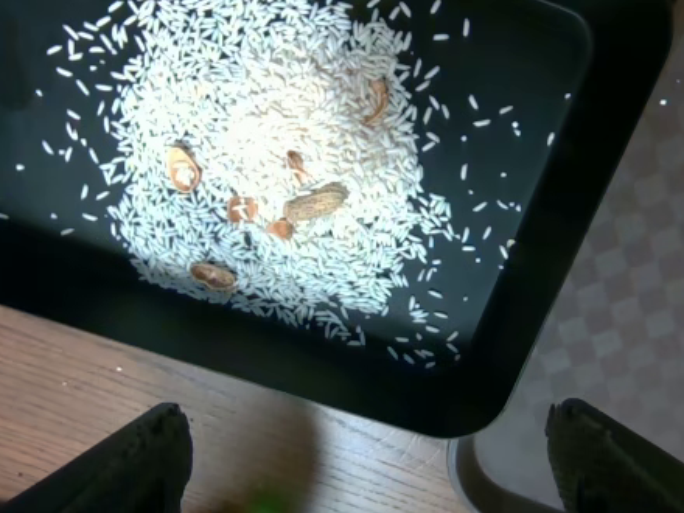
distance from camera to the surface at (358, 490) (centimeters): 27
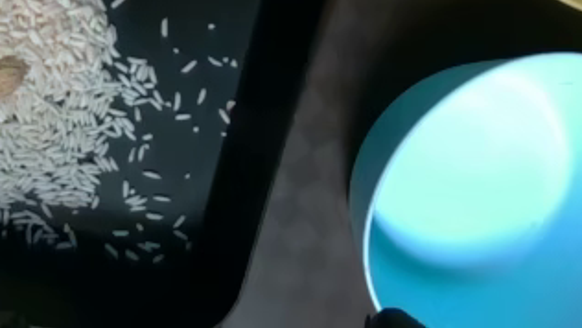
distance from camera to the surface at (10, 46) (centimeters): 19
